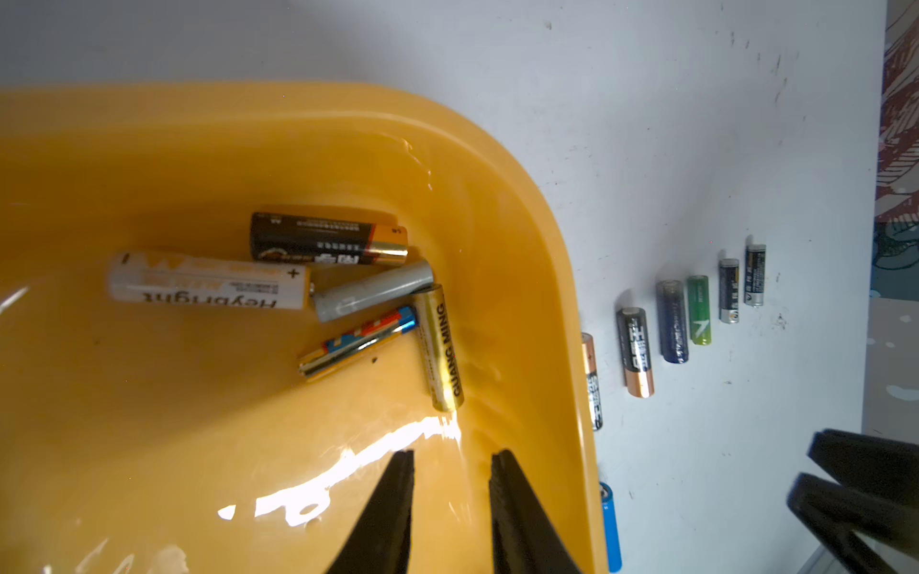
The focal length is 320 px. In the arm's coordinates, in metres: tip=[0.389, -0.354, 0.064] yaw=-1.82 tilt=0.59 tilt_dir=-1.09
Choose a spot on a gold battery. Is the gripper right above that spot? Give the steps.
Gold battery: pixel (442, 371)
Going straight down, the gripper lands at: (408, 401)
Gap right in the picture ~ 0.011 m
Gap up in the picture ~ 0.013 m
Picture right, in the arm's axes = (cos(yaw), sin(yaw)) = (cos(-1.82), sin(-1.82)) = (-0.247, -0.969)
Picture up, in the arm's axes = (-sin(yaw), cos(yaw)) = (0.969, -0.247)
Move = gap right * picture right + gap up * picture up = 0.011 * (-0.247, -0.969) + 0.013 * (0.969, -0.247) = (0.010, -0.014) m
Target = tip + move = (0.389, -0.354) + (0.010, -0.014) = (0.399, -0.368) m
Distance to move = sqrt(0.010**2 + (-0.014)**2) = 0.017 m
Lined up (within 0.02 m)? 0.017 < 0.02, so yes
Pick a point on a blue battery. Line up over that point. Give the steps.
Blue battery: pixel (671, 302)
Going straight down, the gripper lands at: (408, 401)
Gap right in the picture ~ 0.159 m
Gap up in the picture ~ 0.029 m
Picture right, in the arm's axes = (cos(yaw), sin(yaw)) = (cos(-1.82), sin(-1.82)) = (-0.247, -0.969)
Picture up, in the arm's axes = (-sin(yaw), cos(yaw)) = (0.969, -0.247)
Move = gap right * picture right + gap up * picture up = 0.159 * (-0.247, -0.969) + 0.029 * (0.969, -0.247) = (-0.011, -0.161) m
Target = tip + move = (0.389, -0.354) + (-0.011, -0.161) = (0.378, -0.515) m
Distance to move = sqrt((-0.011)**2 + (-0.161)**2) = 0.161 m
Lined up already (within 0.02 m)? 0.161 >= 0.02, so no
